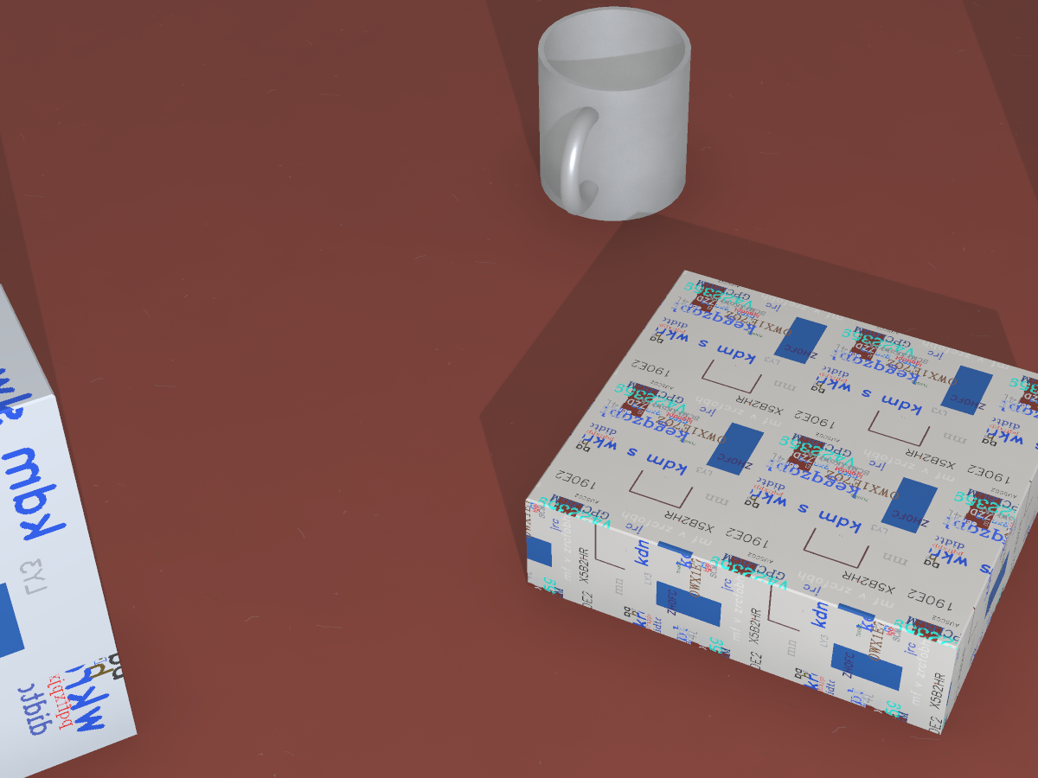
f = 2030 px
What's the camera's distance to the spot at (765, 375)?
a: 91.4 cm b: 53.5 cm
Answer: a
From the camera's point of view, which is nearer: the box at (797, 496) or the spot at (680, 189)?
a: the box at (797, 496) b: the spot at (680, 189)
Answer: a
What's the range from the camera to the mug at (613, 128)?
a: 59.3 cm b: 104.8 cm
Answer: b
Need depth of the spot at (597, 656) from the camera.
a: 86.8 cm b: 24.2 cm c: 12.8 cm d: 45.8 cm
Answer: a
Could you estimate how far the spot at (504, 27) is from the camera?
a: 123.2 cm b: 243.1 cm c: 62.4 cm
Answer: a
